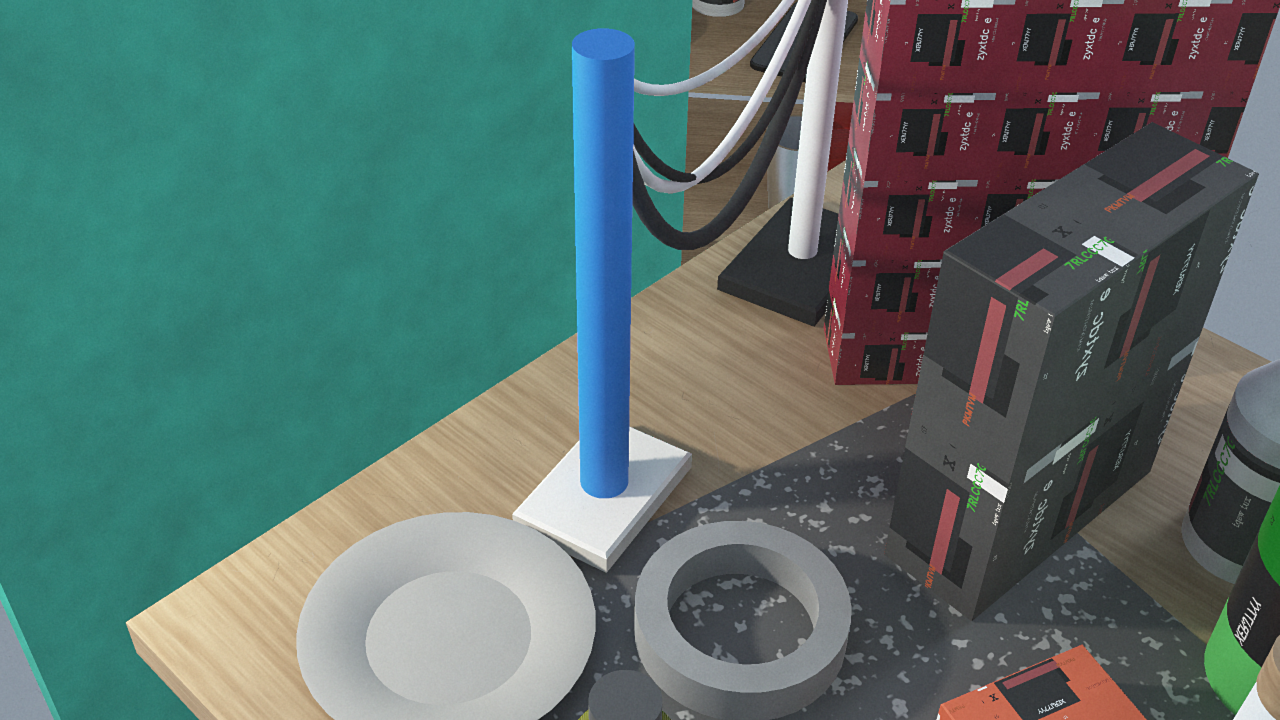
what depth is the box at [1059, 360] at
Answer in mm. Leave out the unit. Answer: 631
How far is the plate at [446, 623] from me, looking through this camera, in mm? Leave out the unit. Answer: 728
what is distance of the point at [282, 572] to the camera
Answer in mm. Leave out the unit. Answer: 757
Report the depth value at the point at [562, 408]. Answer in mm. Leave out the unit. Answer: 853
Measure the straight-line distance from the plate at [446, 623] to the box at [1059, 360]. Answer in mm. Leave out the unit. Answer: 328
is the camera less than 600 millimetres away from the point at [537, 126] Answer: no
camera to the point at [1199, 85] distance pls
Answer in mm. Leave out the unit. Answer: 738
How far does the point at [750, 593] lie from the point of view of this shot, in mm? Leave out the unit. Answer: 750
